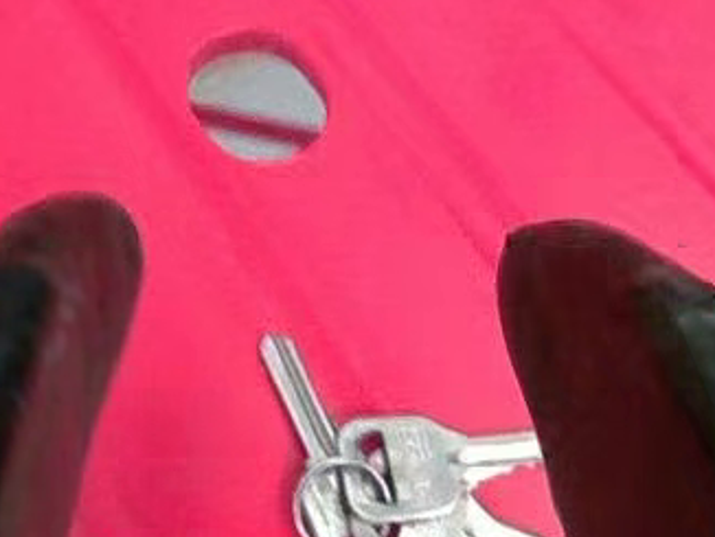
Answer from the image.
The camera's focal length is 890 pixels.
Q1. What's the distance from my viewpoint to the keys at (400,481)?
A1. 157 mm

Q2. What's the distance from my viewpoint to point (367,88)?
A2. 187 mm

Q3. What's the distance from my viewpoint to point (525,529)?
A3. 160 mm

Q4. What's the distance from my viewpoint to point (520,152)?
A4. 188 mm

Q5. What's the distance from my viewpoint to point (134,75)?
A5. 180 mm

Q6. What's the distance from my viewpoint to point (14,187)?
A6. 168 mm

